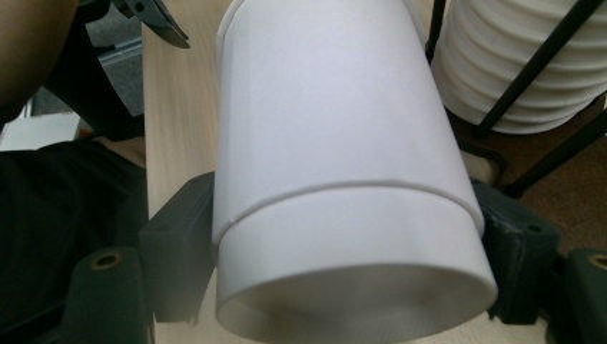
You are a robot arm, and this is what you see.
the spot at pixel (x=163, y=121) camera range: 23.2 centimetres.
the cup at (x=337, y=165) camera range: 5.3 centimetres.
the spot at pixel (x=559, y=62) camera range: 12.6 centimetres.
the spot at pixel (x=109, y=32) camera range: 128.2 centimetres.
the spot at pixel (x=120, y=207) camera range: 26.4 centimetres.
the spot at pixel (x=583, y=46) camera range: 11.7 centimetres.
